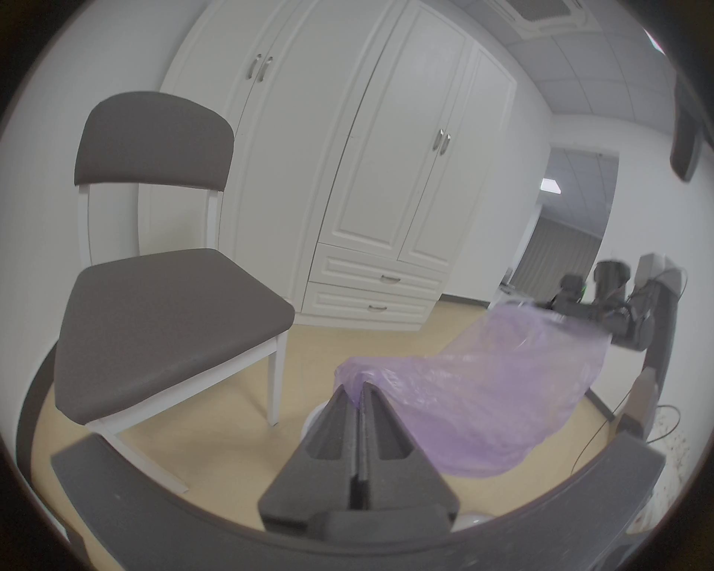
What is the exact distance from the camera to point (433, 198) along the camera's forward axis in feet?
2.731

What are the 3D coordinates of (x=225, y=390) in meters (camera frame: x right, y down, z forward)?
(-0.438, 0.350, 0.518)

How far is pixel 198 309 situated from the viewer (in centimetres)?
24.3

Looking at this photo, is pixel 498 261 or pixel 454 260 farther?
pixel 498 261

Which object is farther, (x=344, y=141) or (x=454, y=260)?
(x=454, y=260)

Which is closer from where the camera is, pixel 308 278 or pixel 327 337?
pixel 308 278

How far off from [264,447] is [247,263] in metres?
0.670

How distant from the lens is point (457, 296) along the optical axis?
2.035 meters

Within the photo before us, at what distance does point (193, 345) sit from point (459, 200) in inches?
44.33

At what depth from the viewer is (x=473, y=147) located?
2.443ft

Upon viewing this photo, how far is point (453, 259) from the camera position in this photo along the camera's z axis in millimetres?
1044

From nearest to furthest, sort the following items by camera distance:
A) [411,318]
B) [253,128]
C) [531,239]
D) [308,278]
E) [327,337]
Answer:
[253,128] → [308,278] → [327,337] → [411,318] → [531,239]

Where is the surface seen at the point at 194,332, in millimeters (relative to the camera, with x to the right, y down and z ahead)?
(-216, 62, 206)

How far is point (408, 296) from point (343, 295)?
384 millimetres

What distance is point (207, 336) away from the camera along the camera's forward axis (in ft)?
0.690

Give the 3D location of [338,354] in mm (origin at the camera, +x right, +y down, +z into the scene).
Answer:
(-83, 319, 866)

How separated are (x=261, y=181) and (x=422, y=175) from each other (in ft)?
2.195

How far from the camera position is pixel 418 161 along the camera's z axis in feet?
2.382

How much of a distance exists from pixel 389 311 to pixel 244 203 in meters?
0.891

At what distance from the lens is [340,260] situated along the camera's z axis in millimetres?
850

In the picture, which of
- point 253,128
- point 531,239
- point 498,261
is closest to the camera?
point 253,128

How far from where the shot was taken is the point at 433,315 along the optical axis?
5.199 feet

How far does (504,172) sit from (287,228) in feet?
6.802
